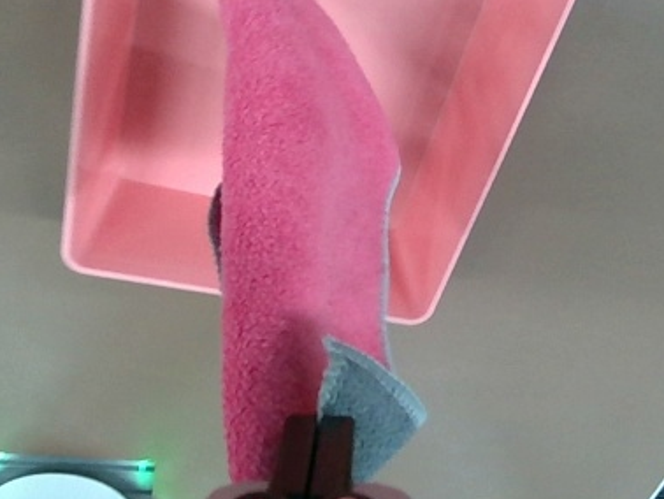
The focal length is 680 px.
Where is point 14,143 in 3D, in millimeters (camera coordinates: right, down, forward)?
(-220, -75, 479)

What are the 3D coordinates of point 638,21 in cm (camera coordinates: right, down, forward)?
(21.5, -16.0, 45.6)

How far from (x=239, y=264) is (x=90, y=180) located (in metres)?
0.28

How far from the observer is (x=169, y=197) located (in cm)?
50.0

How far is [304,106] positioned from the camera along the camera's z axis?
0.681 ft

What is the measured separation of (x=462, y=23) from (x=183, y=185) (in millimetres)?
232

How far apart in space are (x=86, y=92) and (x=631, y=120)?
0.38 m

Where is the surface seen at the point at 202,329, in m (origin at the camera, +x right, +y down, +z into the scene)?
(-0.109, 0.068, 0.593)

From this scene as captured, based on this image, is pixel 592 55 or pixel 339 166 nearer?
pixel 339 166

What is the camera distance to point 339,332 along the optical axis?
182 millimetres

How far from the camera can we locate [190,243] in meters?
0.47

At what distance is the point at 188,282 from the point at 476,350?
1.002 ft

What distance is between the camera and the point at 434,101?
0.48m

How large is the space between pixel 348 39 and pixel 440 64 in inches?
2.63

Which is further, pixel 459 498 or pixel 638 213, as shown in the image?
pixel 459 498

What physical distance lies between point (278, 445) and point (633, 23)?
0.43 m

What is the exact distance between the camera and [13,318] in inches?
22.46

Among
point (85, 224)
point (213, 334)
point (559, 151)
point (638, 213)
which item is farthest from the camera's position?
point (213, 334)

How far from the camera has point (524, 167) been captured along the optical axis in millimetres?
519

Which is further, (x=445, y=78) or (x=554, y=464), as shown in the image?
(x=554, y=464)

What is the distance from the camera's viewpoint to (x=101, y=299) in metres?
0.56

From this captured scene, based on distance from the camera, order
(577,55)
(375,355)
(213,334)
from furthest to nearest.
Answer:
(213,334)
(577,55)
(375,355)

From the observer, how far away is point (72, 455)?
676 mm
